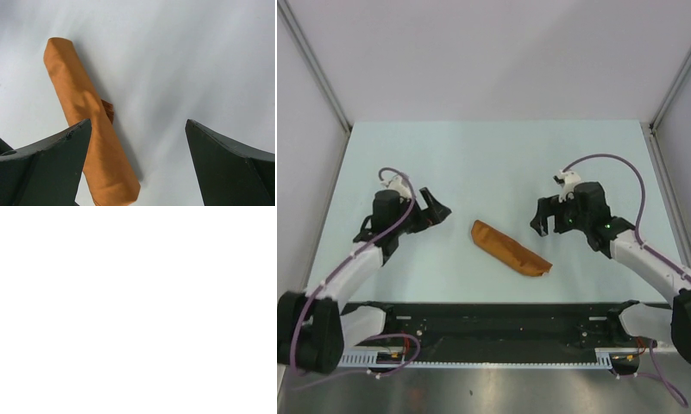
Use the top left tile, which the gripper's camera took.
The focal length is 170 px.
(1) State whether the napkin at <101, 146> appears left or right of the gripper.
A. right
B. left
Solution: B.
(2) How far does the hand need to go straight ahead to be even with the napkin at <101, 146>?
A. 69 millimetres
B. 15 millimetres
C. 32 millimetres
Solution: B.
